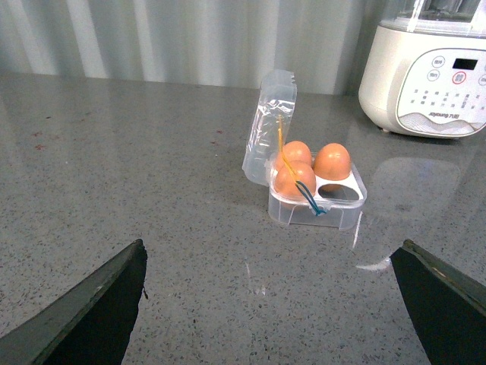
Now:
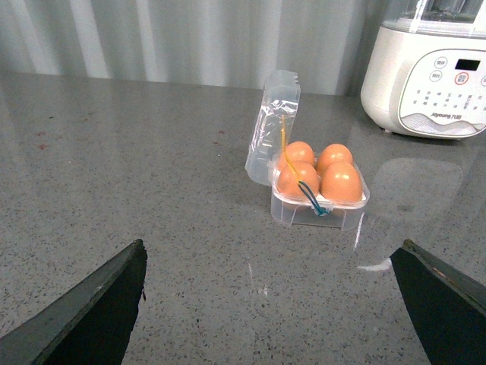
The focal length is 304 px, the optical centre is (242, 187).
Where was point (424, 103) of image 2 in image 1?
[422, 103]
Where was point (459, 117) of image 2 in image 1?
[457, 116]
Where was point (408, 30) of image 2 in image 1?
[405, 30]
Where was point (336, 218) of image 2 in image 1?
[333, 218]
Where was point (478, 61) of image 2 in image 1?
[476, 61]
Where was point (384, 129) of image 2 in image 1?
[382, 129]
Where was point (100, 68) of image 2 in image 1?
[98, 68]
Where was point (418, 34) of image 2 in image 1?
[415, 33]
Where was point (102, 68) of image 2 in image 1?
[99, 68]
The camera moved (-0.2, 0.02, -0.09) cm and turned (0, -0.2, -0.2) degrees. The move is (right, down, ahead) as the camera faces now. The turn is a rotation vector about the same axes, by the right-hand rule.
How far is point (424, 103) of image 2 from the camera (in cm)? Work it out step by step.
In image 1: (422, 103)
Lens distortion: small
Without the rotation = (422, 103) rotated by (0, 0.2, 0.2) degrees = (424, 103)
Parallax in x = 424 - 424 = 0 px, too small to triangulate
Depth ≈ 47.4 cm
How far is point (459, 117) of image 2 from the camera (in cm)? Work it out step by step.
In image 1: (457, 116)
Lens distortion: small
Without the rotation = (457, 116) rotated by (0, 0.2, 0.2) degrees = (459, 117)
Parallax in x = 459 - 459 = 0 px, too small to triangulate
Depth ≈ 47.5 cm
